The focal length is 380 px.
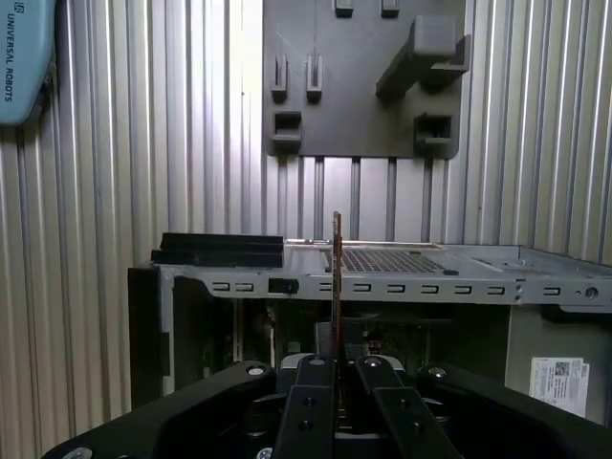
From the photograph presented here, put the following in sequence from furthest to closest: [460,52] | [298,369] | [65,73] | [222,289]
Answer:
[65,73] → [460,52] → [222,289] → [298,369]

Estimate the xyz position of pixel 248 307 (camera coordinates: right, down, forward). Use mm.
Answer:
(-62, 78, 402)

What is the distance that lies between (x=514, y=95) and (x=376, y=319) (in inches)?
11.90

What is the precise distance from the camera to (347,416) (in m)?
0.125

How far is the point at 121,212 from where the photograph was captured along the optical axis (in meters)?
0.403

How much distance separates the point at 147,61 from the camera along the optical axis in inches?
15.33

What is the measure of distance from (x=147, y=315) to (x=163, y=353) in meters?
0.029

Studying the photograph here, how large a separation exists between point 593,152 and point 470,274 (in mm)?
272

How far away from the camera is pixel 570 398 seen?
27.2 centimetres

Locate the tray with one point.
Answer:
(363,96)

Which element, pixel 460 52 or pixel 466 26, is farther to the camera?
pixel 466 26

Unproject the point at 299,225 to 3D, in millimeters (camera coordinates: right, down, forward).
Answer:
(-7, -9, 409)

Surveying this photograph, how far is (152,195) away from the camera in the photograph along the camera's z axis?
404 mm

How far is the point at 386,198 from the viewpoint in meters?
0.408

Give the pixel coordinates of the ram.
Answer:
[337,277]

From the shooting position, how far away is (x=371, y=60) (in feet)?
1.264

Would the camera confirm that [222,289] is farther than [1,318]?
No

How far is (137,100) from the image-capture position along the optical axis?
39.1 centimetres
